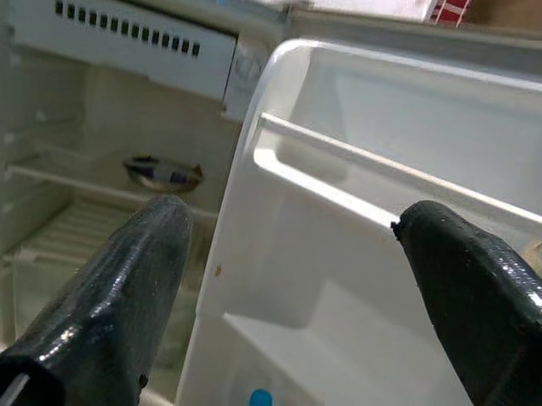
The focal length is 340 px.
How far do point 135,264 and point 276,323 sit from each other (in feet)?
1.305

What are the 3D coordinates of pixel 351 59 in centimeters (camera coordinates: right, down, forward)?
(8.2, -14.3, 34.9)

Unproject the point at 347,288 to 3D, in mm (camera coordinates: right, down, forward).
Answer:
(87, 101, 389)

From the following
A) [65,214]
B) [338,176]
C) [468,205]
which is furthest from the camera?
[65,214]

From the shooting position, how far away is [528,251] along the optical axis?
23.7cm

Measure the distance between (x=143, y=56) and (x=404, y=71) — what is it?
397 mm

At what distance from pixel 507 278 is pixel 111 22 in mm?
601

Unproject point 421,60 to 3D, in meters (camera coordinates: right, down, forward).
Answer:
(0.145, -0.134, 0.328)

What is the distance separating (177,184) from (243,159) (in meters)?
0.333

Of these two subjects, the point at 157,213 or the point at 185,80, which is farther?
the point at 185,80

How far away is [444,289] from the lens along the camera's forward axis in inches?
3.14

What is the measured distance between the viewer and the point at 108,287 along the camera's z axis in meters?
0.060

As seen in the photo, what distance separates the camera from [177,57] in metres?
0.531

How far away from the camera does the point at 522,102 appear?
0.272 m

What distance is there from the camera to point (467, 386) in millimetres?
72

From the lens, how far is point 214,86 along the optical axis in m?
0.544

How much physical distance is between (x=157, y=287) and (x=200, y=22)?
1.712 feet

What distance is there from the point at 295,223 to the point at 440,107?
204 millimetres

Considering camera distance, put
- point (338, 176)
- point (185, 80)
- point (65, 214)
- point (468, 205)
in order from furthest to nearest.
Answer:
point (65, 214) → point (185, 80) → point (338, 176) → point (468, 205)

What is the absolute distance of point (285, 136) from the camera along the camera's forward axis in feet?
1.223

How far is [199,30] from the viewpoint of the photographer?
1.695ft

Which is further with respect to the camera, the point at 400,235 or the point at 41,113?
the point at 41,113

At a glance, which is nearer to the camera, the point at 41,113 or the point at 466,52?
the point at 466,52
